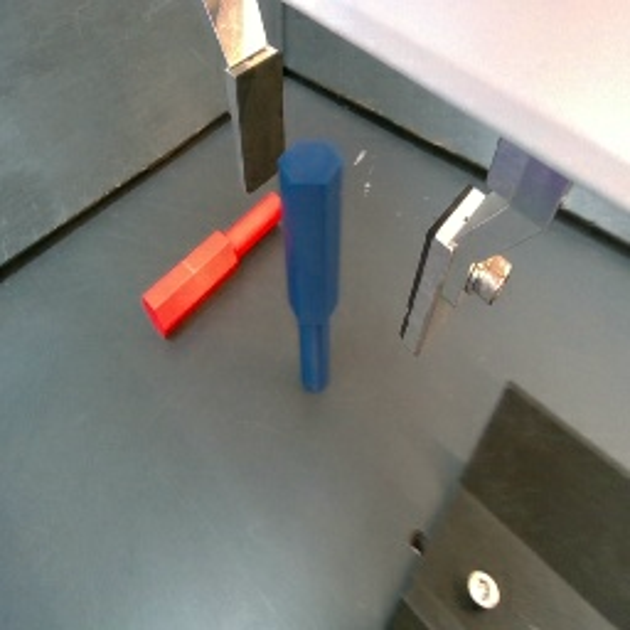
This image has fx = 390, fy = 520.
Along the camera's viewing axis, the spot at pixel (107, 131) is 28.4 centimeters out.
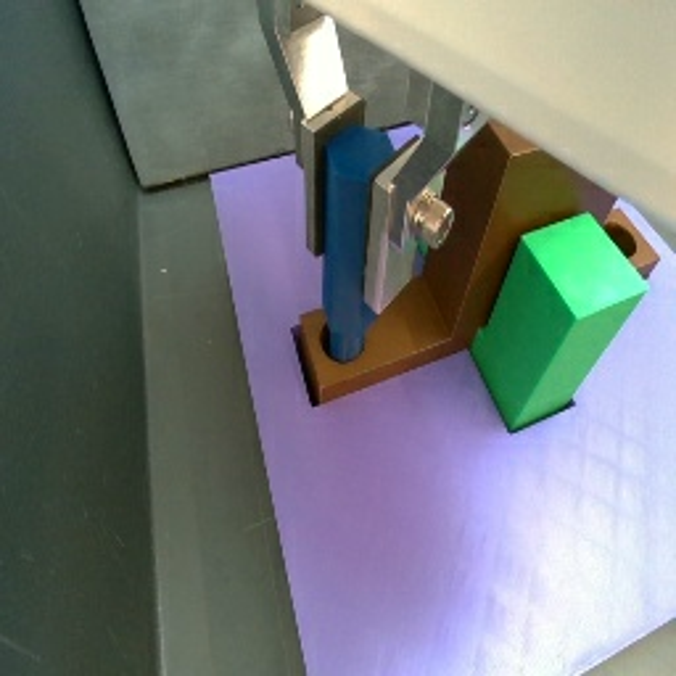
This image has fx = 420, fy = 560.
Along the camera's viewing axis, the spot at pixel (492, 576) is 14.4 centimeters out.
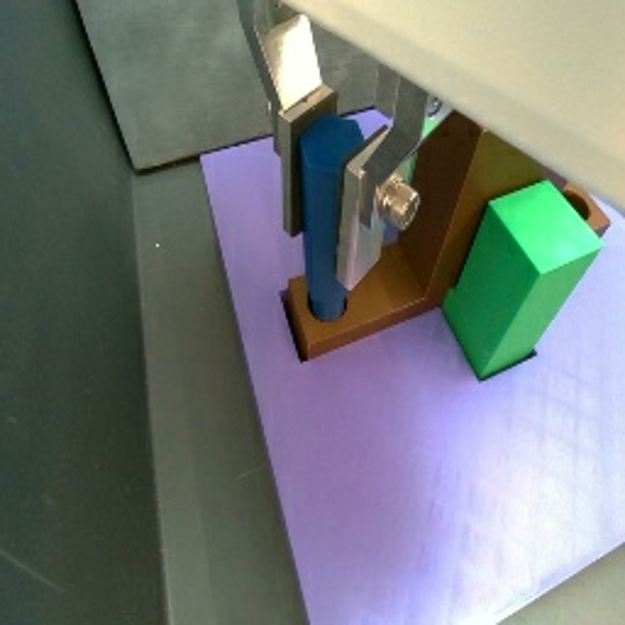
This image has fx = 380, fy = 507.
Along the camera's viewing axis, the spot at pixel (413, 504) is 14.9 centimeters out.
